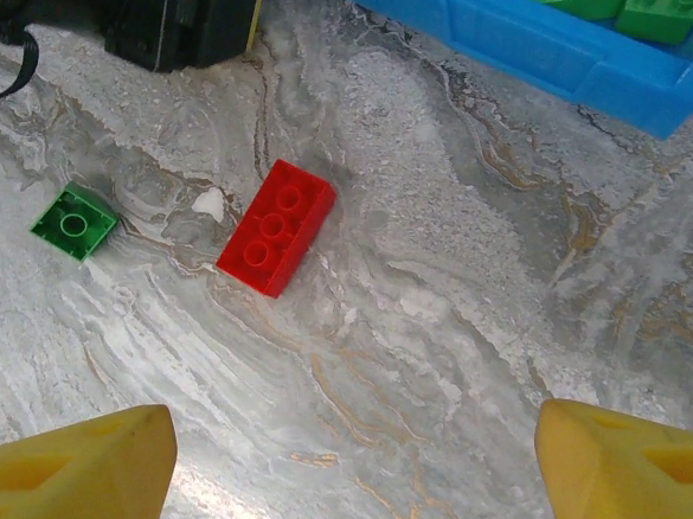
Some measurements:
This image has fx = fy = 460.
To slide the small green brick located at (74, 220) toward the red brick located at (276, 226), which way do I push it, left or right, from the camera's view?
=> Right
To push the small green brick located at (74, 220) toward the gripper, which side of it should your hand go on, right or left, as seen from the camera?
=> Left
